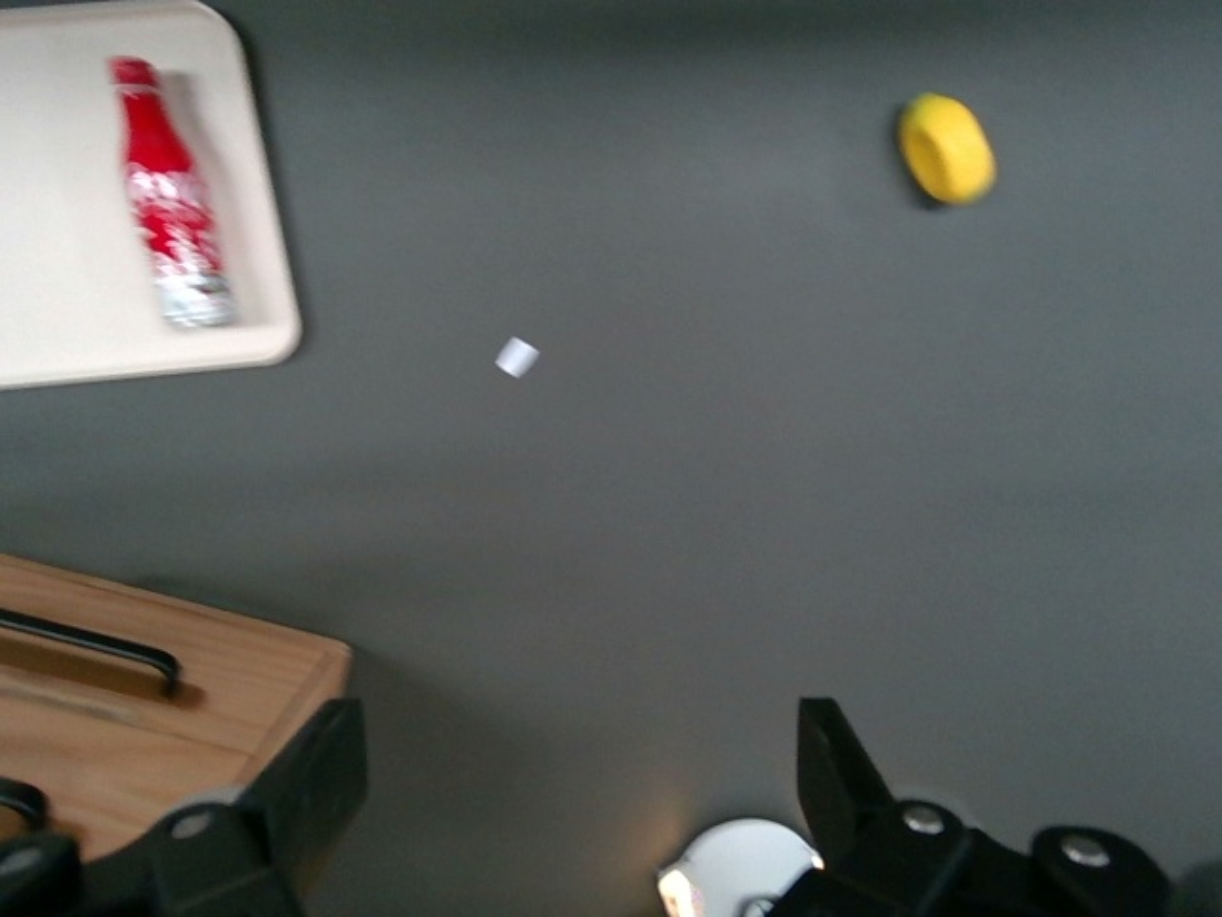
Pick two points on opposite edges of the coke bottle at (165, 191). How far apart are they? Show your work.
Real span ~ 5.2 cm
Edge pixels: (131, 202), (202, 181)
Span in the image = sqrt((202 - 131)**2 + (202 - 181)**2) = 74 px
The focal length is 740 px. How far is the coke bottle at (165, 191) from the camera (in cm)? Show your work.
Depth = focal length * real span / span in the image = 740 * 5.2 / 74 = 52.0 cm
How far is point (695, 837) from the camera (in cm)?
77.8
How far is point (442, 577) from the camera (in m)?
0.678
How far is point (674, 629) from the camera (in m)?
0.706
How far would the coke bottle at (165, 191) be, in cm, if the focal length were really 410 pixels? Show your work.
Depth = focal length * real span / span in the image = 410 * 5.2 / 74 = 28.8 cm
